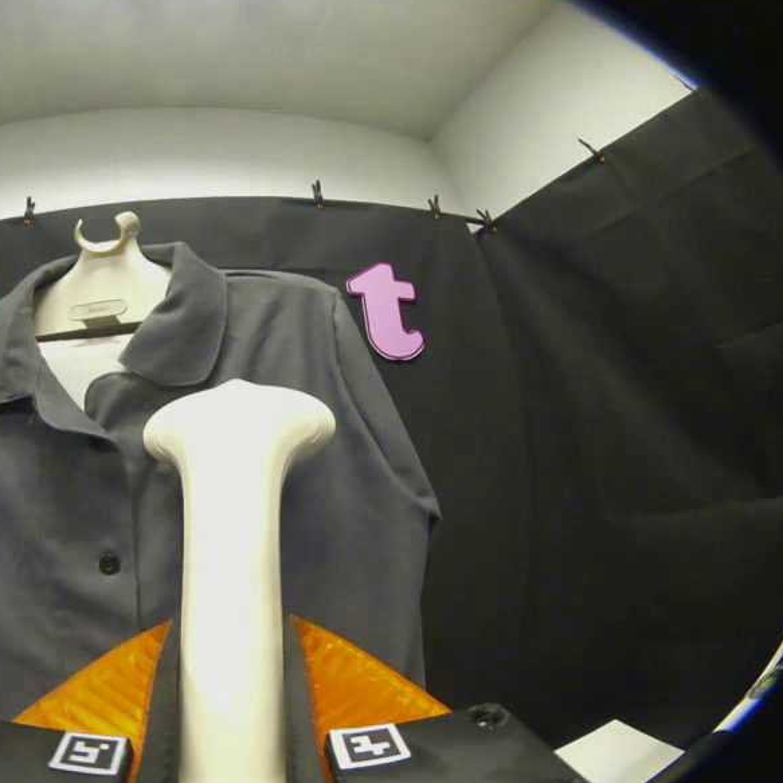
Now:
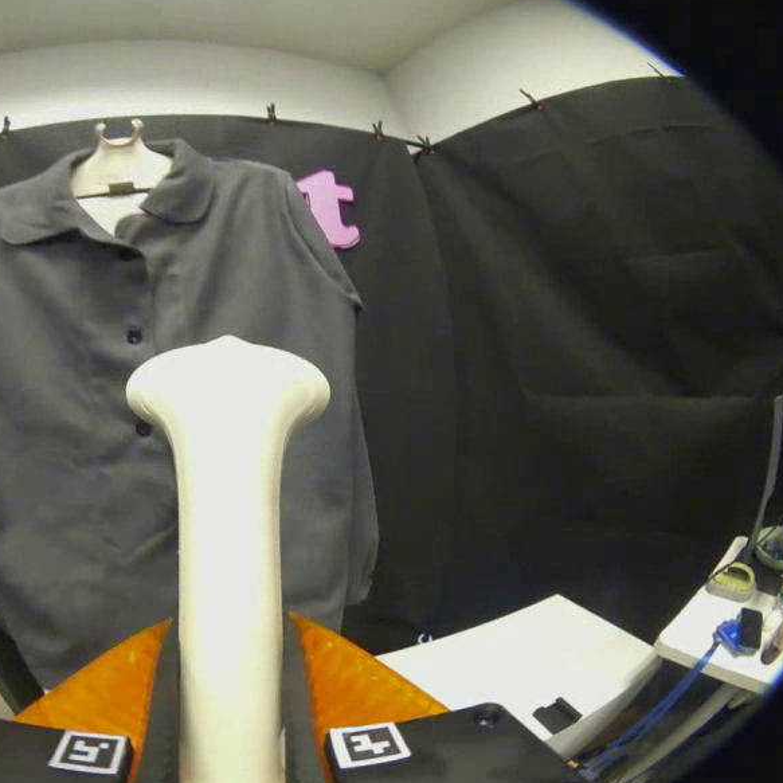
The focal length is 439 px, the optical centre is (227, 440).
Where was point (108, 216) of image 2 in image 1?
[77, 377]
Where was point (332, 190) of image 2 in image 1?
[390, 287]
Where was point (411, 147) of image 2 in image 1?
[472, 224]
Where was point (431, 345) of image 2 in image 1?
[504, 465]
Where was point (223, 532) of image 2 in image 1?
moved
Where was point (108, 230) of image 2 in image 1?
[75, 400]
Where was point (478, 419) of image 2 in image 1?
[553, 547]
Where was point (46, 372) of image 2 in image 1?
[1, 594]
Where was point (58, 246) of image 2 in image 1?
[13, 418]
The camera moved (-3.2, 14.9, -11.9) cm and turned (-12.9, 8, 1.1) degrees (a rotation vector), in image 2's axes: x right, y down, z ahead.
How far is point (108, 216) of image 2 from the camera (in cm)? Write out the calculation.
Match in image 1: (77, 377)
Lens distortion: too large to triangulate
Depth by eye: about 40.0 cm
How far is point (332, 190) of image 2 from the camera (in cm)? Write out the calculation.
Match in image 1: (390, 287)
Lens distortion: too large to triangulate
Depth by eye: about 107.0 cm
